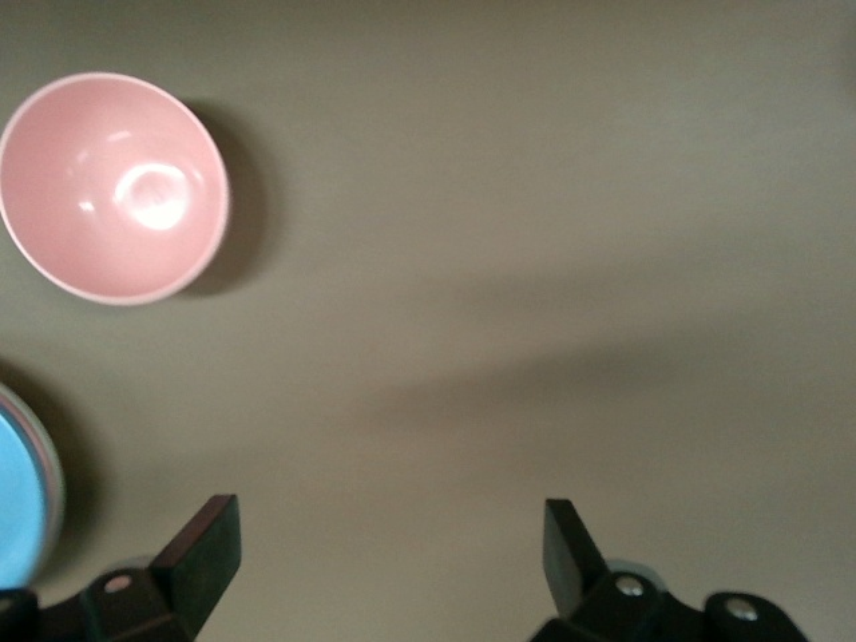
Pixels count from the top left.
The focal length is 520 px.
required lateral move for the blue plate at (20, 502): Left
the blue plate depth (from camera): 36.0 centimetres
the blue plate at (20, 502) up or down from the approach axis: Down
